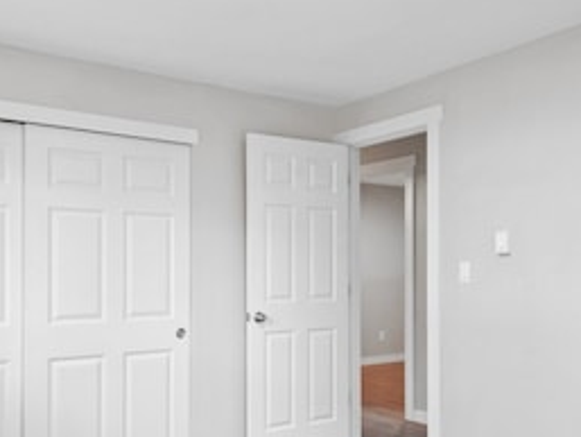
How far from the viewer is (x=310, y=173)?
435 cm

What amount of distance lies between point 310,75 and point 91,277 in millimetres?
1739

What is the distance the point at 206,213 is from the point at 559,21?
7.21ft

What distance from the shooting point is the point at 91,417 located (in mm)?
3522

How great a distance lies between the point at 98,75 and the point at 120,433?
2009 millimetres

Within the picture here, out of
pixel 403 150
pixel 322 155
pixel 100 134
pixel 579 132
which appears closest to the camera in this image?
pixel 579 132

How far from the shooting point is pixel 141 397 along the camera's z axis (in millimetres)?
3692

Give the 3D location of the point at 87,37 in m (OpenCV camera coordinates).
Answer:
(-1.01, -0.89, 3.34)

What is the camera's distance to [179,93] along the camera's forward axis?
157 inches

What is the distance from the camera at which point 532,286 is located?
326 cm

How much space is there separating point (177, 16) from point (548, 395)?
2540 mm

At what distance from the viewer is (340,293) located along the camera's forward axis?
4.44 meters

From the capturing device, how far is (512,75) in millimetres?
3458

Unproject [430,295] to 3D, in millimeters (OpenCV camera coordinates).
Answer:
(843, 470, 3852)

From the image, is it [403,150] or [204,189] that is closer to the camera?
[204,189]

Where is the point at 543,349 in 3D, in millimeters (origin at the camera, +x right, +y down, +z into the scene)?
(1267, 662, 3181)

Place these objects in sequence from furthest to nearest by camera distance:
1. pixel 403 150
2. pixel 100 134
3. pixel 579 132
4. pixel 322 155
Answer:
pixel 403 150, pixel 322 155, pixel 100 134, pixel 579 132

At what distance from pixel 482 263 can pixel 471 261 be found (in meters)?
0.08

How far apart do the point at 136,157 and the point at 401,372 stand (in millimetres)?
4806

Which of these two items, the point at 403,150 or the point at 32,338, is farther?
the point at 403,150

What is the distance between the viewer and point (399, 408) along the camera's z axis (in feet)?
19.0

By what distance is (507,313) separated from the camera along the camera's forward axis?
3.37 m

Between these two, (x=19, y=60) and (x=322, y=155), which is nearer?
(x=19, y=60)
